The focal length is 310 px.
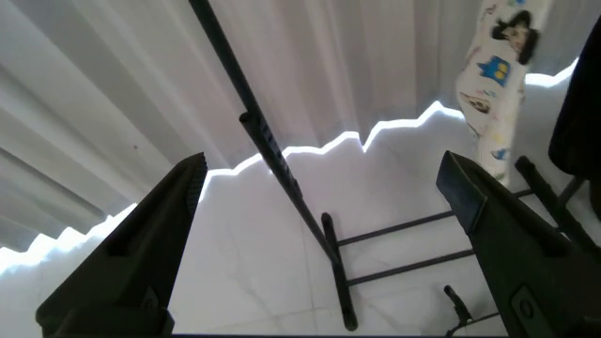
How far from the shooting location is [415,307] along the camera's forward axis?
3.070ft

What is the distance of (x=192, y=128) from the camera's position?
1.182m

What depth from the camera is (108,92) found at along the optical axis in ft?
3.108

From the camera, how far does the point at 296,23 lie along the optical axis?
0.931 m

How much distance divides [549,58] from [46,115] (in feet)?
6.081

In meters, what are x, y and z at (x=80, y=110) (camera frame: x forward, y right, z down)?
(0.945, -0.685, -0.188)

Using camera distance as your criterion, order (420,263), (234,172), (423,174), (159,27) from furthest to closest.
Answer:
(234,172) > (423,174) > (420,263) > (159,27)

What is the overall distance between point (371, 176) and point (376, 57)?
1.482ft

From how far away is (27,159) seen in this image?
1.030 m

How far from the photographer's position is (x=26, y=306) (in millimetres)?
1300

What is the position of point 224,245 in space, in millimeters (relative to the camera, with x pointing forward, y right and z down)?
(1234, -300, 305)

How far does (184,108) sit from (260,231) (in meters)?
0.551

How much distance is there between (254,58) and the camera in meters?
1.005

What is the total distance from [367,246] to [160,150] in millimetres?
858

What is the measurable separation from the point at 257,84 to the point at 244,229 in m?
0.577

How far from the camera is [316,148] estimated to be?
137.2 cm

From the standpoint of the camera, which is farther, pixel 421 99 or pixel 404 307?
pixel 421 99

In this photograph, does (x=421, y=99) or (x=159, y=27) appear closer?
(x=159, y=27)

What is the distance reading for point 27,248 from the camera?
1.416m

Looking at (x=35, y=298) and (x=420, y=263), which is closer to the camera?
(x=420, y=263)

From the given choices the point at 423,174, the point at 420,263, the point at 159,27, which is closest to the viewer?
the point at 159,27

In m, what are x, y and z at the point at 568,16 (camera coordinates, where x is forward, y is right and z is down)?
(1.086, 0.963, -0.551)

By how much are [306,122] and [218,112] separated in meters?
0.352
